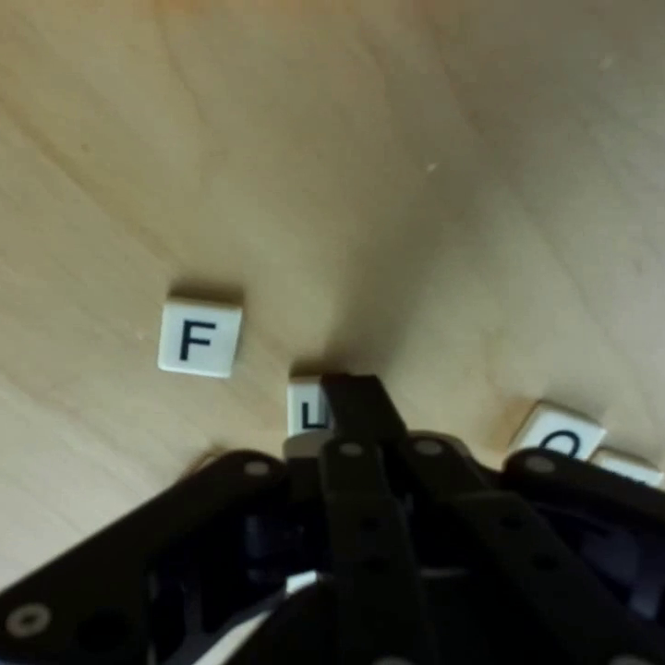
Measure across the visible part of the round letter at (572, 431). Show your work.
Actual span ≈ 2.2 cm
Edges: (521, 426), (605, 435)
Span in pixels = sqrt((605 - 521)^2 + (435 - 426)^2) = 84 px
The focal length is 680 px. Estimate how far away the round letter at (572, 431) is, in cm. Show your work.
Depth = focal length * actual span / span in pixels = 680 * 2.2 / 84 = 17.8 cm
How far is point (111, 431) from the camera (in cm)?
18.3
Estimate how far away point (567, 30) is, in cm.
13.7
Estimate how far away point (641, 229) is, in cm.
15.6
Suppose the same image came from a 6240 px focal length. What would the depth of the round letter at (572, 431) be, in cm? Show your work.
Depth = focal length * actual span / span in pixels = 6240 * 2.2 / 84 = 163.4 cm
